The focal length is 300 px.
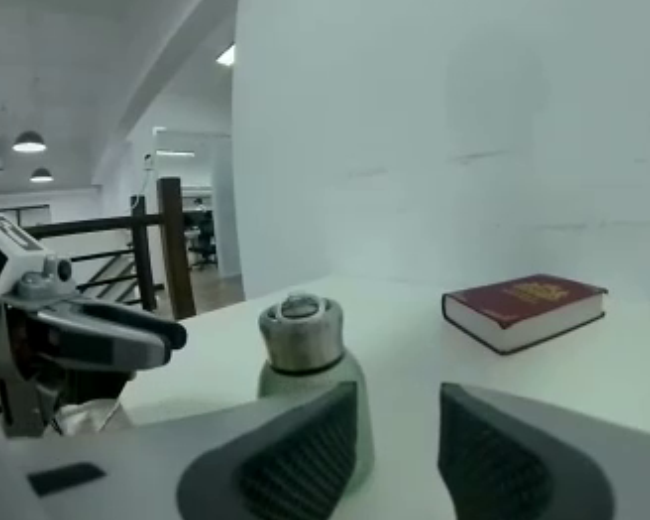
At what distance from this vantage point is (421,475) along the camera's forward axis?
0.631 feet

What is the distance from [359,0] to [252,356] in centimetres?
92.1

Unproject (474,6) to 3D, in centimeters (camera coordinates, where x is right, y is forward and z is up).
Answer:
(29.7, 46.7, 55.6)

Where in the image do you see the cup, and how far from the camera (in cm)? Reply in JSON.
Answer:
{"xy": [298, 328], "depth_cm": 17.0}

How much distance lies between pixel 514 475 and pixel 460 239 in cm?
59.4

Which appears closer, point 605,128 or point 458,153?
point 605,128

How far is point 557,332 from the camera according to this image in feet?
1.072

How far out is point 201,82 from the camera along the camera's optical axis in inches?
163.09

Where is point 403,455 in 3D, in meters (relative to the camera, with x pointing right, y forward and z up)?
(0.056, 0.217, -0.161)

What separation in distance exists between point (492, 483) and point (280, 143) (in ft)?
3.484

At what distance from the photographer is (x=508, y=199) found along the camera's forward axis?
0.505 m

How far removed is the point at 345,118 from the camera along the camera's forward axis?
2.550 ft

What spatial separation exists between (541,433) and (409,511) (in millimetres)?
158

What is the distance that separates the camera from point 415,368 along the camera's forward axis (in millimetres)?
344

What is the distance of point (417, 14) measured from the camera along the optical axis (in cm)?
56.9

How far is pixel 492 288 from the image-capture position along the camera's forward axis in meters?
0.439

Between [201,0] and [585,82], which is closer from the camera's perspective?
[585,82]

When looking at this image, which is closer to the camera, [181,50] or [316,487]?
[316,487]
